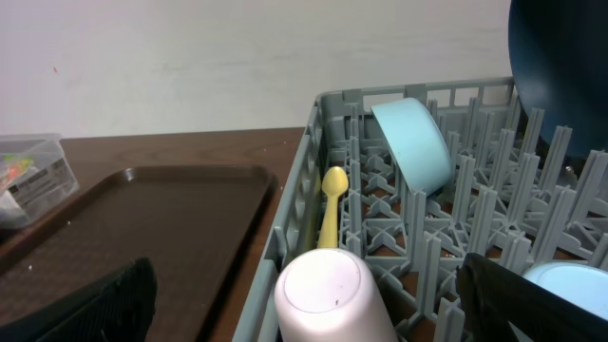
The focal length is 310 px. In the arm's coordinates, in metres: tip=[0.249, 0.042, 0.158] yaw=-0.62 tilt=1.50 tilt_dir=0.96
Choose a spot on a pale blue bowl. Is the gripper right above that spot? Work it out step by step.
Pale blue bowl: pixel (412, 134)
Spot straight below the gripper: below the image
Error right in the image ≈ 0.099 m
Error up in the image ≈ 0.209 m
Image right, in the arm's axes = (cos(yaw), sin(yaw)) = (cos(-0.62), sin(-0.62)) = (0.814, -0.581)
Image up, in the arm's axes = (-sin(yaw), cos(yaw)) = (0.581, 0.814)
Move = error right * image right + error up * image up = 0.099 * (0.814, -0.581) + 0.209 * (0.581, 0.814) = (0.202, 0.113) m
Target = tip + move = (0.249, 0.042) + (0.202, 0.113) = (0.451, 0.155) m
Length of the move = sqrt(0.202^2 + 0.113^2) = 0.231 m
Lined up (within 0.02 m)? 0.231 >= 0.02, so no
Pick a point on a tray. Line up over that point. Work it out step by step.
Tray: pixel (169, 214)
Spot straight below the gripper: below the image
Error right in the image ≈ -0.210 m
Error up in the image ≈ 0.275 m
Image right, in the arm's axes = (cos(yaw), sin(yaw)) = (cos(-0.62), sin(-0.62)) = (0.814, -0.581)
Image up, in the arm's axes = (-sin(yaw), cos(yaw)) = (0.581, 0.814)
Move = error right * image right + error up * image up = -0.210 * (0.814, -0.581) + 0.275 * (0.581, 0.814) = (-0.011, 0.346) m
Target = tip + move = (0.249, 0.042) + (-0.011, 0.346) = (0.238, 0.388) m
Length of the move = sqrt((-0.011)^2 + 0.346^2) = 0.346 m
Already lined up (within 0.02 m)? 0.346 >= 0.02, so no
